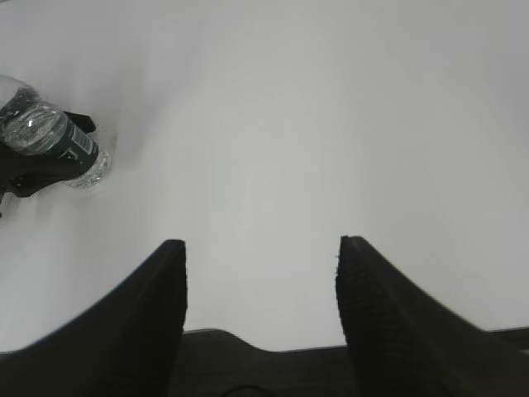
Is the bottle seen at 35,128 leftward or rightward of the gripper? I'd say left.
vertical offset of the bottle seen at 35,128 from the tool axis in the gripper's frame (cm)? Shift 3.7cm down.
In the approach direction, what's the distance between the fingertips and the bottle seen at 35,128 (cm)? Roughly 26.9cm.
